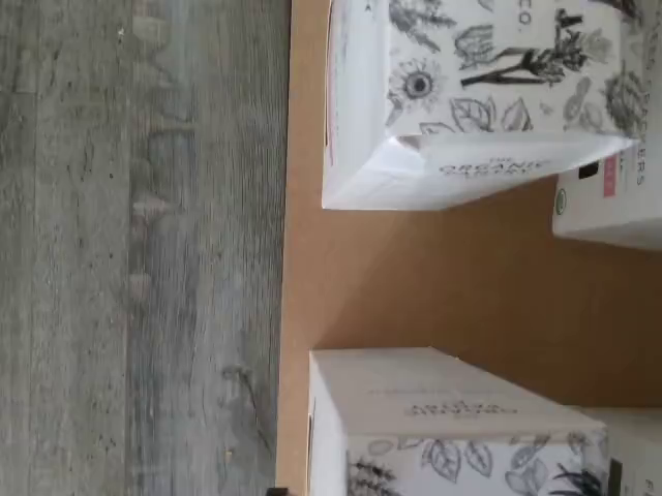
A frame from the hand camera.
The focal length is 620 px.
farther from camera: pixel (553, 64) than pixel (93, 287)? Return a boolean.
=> false
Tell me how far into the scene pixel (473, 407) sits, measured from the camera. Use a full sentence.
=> Measured from the camera, pixel (473, 407) is 170 mm away.
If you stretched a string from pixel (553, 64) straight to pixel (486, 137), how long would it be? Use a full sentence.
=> From pixel (553, 64) to pixel (486, 137) it is 23 mm.
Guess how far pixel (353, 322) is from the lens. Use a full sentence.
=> From the look of it, pixel (353, 322) is 330 mm from the camera.
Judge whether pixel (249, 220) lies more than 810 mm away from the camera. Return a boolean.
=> false
